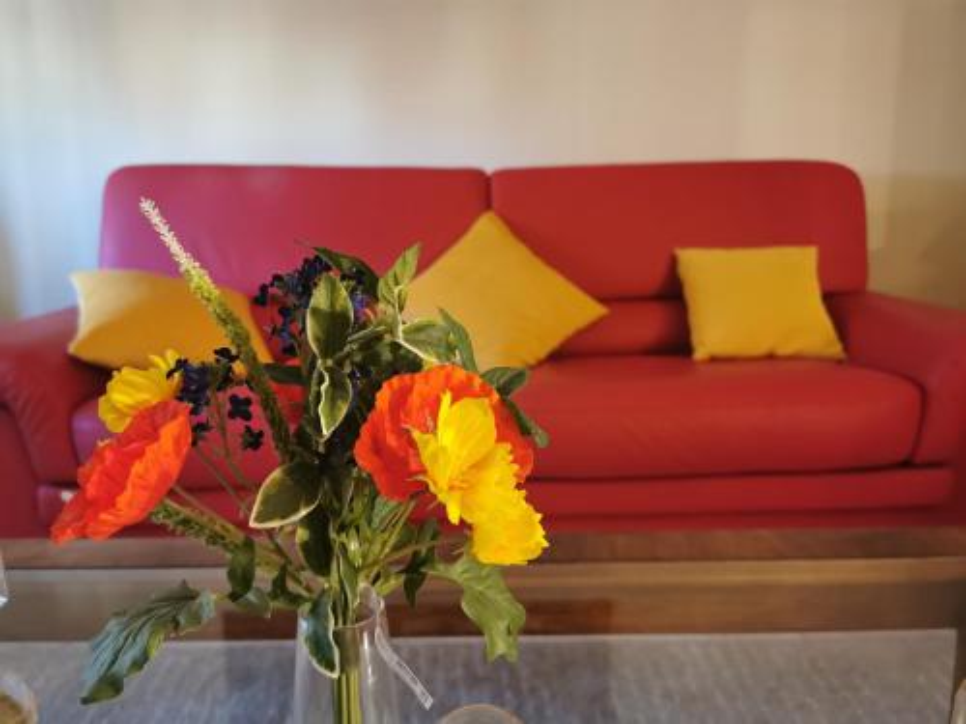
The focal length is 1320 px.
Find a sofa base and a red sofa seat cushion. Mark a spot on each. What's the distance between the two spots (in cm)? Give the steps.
Sofa base: pixel (711, 499), depth ≈ 273.2 cm
Red sofa seat cushion: pixel (717, 417), depth ≈ 267.9 cm
Gap across the image ≈ 17.1 cm
Depth gap = 273.2 - 267.9 = 5.3 cm
Total distance = √(gap across the image² + depth gap²) = √(17.1² + 5.3²) = 17.9 cm
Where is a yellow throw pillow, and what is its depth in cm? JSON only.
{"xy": [147, 319], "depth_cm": 281.0}
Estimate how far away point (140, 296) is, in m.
2.848
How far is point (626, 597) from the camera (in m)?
2.001
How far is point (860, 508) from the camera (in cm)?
275.9
